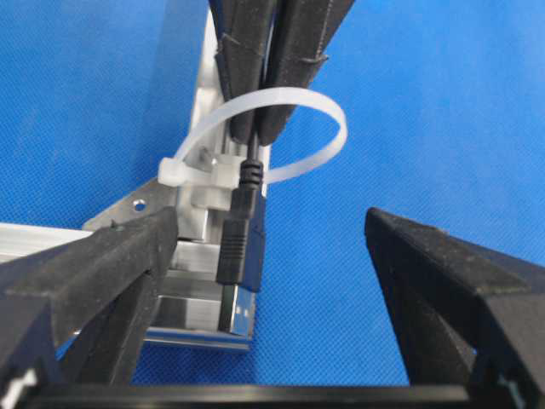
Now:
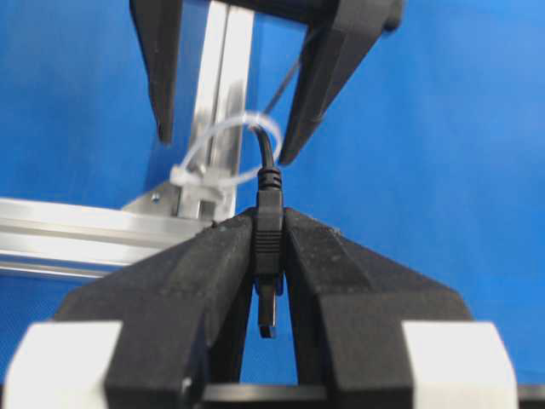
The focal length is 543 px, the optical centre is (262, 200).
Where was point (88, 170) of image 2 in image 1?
[46, 156]
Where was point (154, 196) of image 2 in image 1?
[137, 201]
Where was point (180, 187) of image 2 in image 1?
[177, 188]
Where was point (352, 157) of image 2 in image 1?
[438, 126]
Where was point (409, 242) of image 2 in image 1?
[525, 257]
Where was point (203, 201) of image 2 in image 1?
[212, 209]
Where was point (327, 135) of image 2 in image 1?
[400, 95]
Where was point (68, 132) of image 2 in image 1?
[19, 98]
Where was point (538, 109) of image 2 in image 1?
out of view
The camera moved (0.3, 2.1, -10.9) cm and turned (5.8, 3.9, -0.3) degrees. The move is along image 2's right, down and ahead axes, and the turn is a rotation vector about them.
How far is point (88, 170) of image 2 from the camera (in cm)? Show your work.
Same point in image 1: (46, 156)
Lens distortion: small
With the camera's turn undone = (46, 156) rotated by (-5.8, -3.9, 0.3) degrees = (3, 209)
Disparity in x = 3 - 88 = -85 px
Pixels from centre = 3 - 262 = -259 px
Depth = (focal length * move right - pixels from centre * move ahead) / disparity = (543 * 0.3 - (-259) * (-10.9)) / (-85) = (162.9 - 2823.1) / (-85) = -2660.2 / (-85) = 31.3 cm
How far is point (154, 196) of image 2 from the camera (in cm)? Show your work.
Same point in image 1: (137, 201)
Lens distortion: small
With the camera's turn undone = (137, 201) rotated by (-5.8, -3.9, 0.3) degrees = (96, 256)
Disparity in y = 256 - 196 = 60 px
Pixels from centre = 256 - 200 = 56 px
Depth = (focal length * move down - pixels from centre * move ahead) / disparity = (543 * 2.1 - 56 * (-10.9)) / 60 = (1140.3 - (-610.4)) / 60 = 1750.7 / 60 = 29.2 cm
